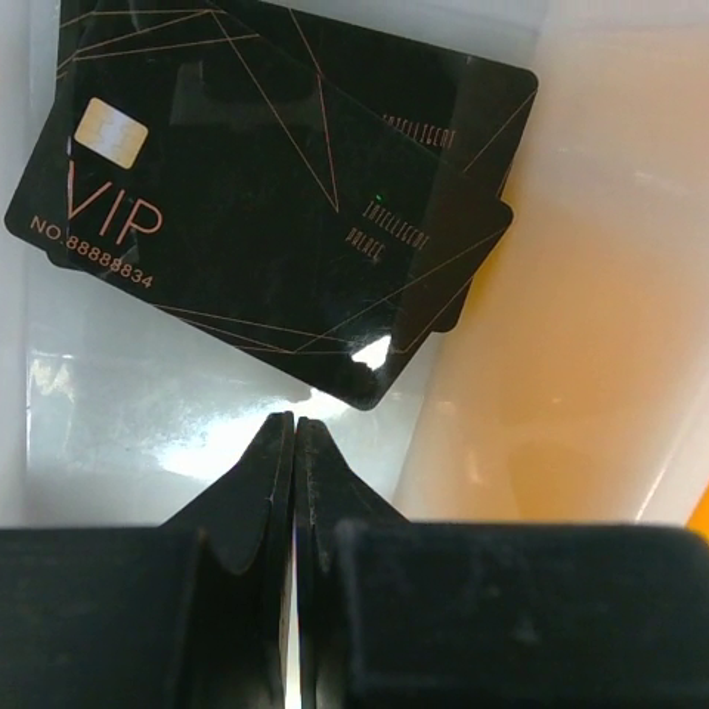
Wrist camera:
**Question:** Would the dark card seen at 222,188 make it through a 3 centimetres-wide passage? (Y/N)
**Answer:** N

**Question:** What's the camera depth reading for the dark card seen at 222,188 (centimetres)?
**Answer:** 12.0 centimetres

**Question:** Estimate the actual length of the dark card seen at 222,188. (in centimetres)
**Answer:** 8.4 centimetres

